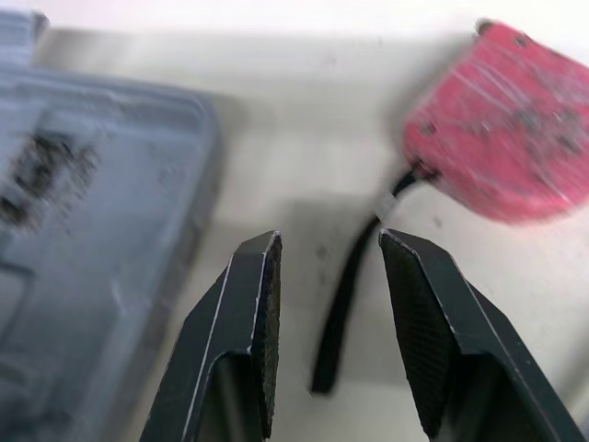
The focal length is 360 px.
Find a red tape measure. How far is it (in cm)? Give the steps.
Pixel: (502, 129)
Edge pixels: (471, 209), (555, 51)
Size in the image = sqrt((555 - 471)**2 + (209 - 51)**2) = 179 px
True size ~ 5.7 cm
Distance = focal length * true size / size in the image = 360 * 5.7 / 179 = 11.5 cm
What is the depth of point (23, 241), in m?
0.117
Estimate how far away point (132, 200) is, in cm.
12.3
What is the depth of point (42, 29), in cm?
13.9
